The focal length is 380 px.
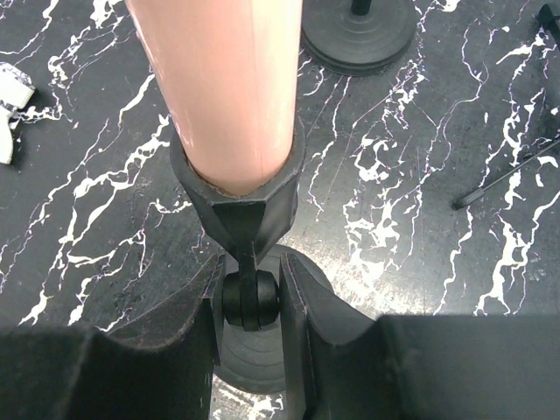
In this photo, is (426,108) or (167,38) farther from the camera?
(426,108)

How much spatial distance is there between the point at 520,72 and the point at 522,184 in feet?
0.353

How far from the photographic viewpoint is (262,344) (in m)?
0.301

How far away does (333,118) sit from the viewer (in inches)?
13.69

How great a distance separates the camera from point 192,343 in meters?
0.074

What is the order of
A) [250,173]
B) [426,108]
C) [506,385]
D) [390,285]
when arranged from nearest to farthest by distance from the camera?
[506,385] < [250,173] < [390,285] < [426,108]

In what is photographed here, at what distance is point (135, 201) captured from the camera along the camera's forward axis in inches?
13.01

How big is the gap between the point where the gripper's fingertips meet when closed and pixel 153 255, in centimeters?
19.7

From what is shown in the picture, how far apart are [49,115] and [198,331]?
1.177 ft

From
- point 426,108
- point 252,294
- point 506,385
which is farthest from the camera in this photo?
point 426,108

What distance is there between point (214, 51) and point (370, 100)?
0.303 meters

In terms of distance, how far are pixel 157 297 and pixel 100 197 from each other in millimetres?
105

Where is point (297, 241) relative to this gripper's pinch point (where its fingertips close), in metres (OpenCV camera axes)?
(0.024, 0.006, 0.172)

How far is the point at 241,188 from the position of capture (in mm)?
109

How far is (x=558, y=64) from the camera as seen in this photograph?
1.176ft

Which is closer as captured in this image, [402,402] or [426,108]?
[402,402]

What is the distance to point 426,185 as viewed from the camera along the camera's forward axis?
33.2 centimetres

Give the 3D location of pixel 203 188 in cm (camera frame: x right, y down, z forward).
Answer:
(-2.3, -0.6, 11.3)

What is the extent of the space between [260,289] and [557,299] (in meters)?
0.292

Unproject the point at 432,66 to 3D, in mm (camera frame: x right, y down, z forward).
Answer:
(141, -132, 359)

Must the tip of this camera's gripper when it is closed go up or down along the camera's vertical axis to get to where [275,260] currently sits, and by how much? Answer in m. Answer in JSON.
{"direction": "down", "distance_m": 0.021}

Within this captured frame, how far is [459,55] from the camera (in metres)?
0.362

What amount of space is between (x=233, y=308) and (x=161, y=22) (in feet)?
0.299

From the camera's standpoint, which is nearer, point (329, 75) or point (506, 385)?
point (506, 385)

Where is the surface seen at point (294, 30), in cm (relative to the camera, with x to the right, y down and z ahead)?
(0.3, -3.6, 7.7)

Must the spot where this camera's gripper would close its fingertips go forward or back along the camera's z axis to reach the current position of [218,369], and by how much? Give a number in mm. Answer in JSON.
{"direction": "forward", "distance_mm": 147}

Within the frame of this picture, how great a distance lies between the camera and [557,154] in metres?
0.338
